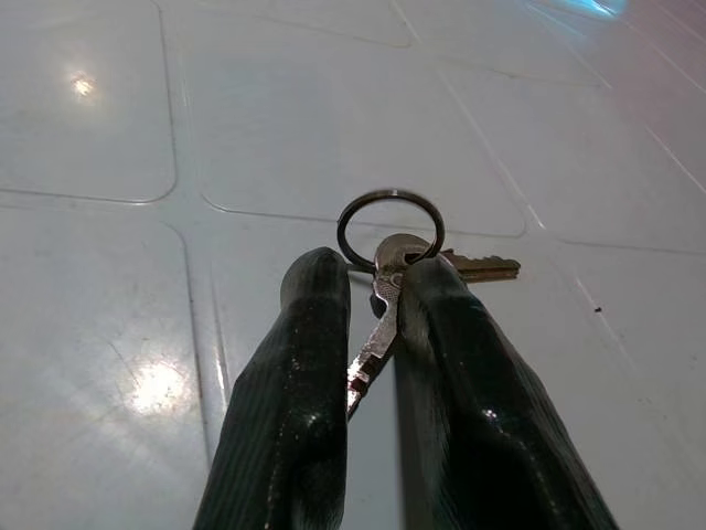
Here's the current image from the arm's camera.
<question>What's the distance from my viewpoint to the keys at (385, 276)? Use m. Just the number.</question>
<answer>0.116</answer>
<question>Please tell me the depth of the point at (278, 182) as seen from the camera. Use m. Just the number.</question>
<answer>0.123</answer>
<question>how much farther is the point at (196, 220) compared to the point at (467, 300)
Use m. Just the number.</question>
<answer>0.027</answer>
